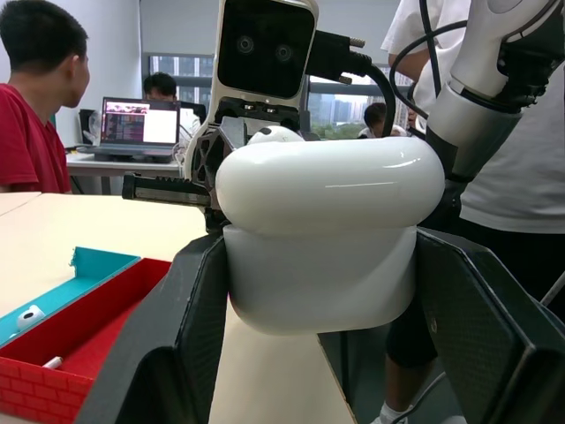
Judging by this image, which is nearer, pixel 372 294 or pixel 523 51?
pixel 372 294

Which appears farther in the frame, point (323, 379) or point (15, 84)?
point (15, 84)

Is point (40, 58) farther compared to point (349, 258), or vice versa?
point (40, 58)

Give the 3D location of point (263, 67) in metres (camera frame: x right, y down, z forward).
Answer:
(-0.009, -0.071, 0.169)

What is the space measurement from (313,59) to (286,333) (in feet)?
0.444

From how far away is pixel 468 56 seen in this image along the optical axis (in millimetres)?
265

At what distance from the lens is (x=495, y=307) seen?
62 millimetres

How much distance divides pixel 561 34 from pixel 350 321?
261 millimetres

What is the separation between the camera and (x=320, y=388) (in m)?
0.265

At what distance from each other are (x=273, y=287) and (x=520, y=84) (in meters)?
0.263

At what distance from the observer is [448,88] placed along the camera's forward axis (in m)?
0.290

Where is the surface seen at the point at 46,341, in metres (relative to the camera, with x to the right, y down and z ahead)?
(-0.175, 0.095, 0.257)

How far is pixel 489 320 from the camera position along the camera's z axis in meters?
0.062

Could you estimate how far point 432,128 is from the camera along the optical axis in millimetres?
307

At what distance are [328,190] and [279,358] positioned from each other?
0.823 ft

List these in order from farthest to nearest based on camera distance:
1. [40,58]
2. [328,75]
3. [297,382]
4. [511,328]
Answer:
[40,58] > [297,382] > [328,75] > [511,328]

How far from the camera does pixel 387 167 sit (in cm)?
7.6

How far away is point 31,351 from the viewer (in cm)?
24.5

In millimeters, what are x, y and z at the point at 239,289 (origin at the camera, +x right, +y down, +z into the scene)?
(-11, 20, 91)

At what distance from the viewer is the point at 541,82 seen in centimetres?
24.5

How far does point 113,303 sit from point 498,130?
1.199 feet

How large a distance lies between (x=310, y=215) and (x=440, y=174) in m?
0.032

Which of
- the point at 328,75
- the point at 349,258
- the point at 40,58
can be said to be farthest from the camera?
the point at 40,58
